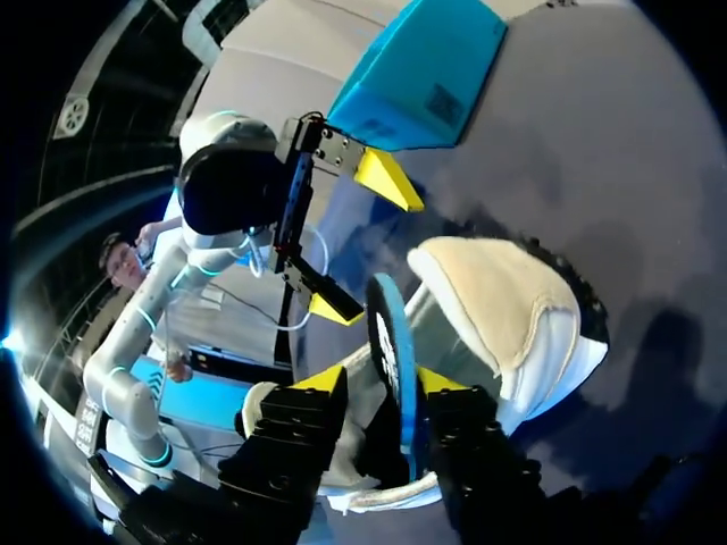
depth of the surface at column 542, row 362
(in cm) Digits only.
6.6
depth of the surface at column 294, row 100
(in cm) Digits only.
122.2
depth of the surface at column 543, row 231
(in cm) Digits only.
14.7
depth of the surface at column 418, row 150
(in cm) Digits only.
33.7
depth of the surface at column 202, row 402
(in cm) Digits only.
168.4
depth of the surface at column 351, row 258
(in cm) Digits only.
45.7
